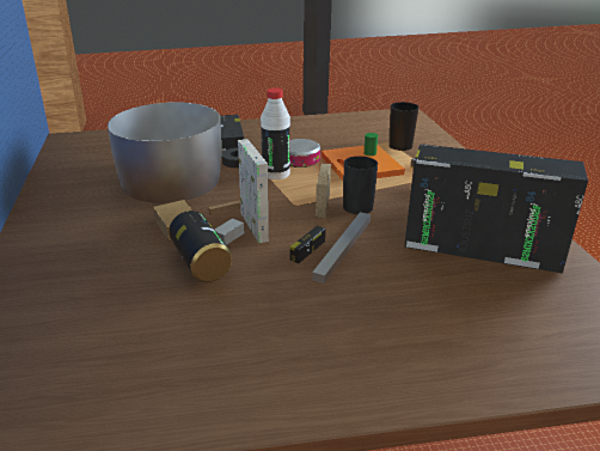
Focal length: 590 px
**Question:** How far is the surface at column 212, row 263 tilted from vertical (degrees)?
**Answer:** Roughly 0°

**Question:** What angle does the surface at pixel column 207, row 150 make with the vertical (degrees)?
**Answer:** Roughly 1°

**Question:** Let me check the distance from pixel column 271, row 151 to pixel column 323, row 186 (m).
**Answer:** Roughly 0.18m

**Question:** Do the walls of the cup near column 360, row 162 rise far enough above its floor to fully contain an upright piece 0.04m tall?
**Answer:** Yes

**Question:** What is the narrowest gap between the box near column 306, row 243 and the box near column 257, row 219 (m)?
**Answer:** Roughly 0.06m

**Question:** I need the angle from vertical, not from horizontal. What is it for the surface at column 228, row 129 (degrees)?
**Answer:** Roughly 90°

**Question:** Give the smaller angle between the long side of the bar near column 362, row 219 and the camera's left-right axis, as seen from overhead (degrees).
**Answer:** Roughly 65°

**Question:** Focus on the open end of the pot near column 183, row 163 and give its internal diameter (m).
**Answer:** Roughly 0.22m

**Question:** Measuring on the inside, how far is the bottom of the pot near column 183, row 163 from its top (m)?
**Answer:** Roughly 0.13m

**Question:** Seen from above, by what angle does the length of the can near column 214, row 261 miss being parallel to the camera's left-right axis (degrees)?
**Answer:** Roughly 62°

